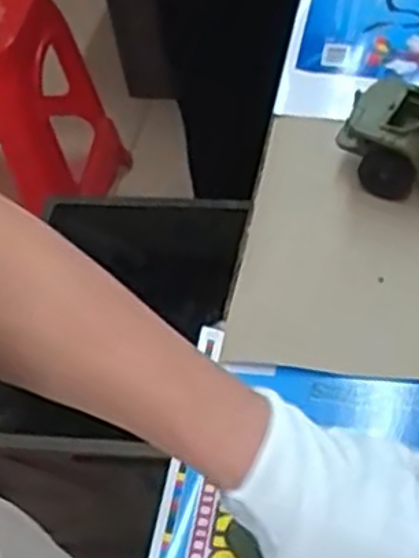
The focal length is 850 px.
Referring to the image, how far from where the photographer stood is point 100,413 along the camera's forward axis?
38.9 cm

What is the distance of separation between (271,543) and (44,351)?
129 millimetres

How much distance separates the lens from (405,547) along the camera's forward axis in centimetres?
38.7

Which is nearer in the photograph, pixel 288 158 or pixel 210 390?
pixel 210 390

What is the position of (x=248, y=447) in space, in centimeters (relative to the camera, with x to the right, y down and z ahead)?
(1.7, 7.1, 36.1)

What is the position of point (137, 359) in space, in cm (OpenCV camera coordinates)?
(-3.0, 3.4, 36.7)

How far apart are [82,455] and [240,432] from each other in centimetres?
69.3

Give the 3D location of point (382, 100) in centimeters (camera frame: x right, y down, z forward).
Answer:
(14.1, -14.5, 67.5)

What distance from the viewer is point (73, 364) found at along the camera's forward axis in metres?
0.368

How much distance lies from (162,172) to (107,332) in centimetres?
163.1

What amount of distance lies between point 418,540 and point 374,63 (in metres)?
0.540

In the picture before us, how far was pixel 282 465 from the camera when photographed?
1.202 feet

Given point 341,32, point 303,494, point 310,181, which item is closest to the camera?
point 303,494

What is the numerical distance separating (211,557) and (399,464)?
15.6 cm

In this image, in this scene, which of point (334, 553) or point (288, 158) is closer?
point (334, 553)

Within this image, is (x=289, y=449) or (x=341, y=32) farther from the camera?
(x=341, y=32)

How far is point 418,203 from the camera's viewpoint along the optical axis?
2.267ft

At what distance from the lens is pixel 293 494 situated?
36.5 centimetres

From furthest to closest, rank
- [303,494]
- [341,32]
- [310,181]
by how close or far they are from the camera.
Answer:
[341,32] > [310,181] > [303,494]

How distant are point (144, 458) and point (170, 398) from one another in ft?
2.289

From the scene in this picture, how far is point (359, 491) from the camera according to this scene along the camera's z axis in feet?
1.254

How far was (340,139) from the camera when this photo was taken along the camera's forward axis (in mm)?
712

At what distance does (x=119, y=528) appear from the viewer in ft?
3.485
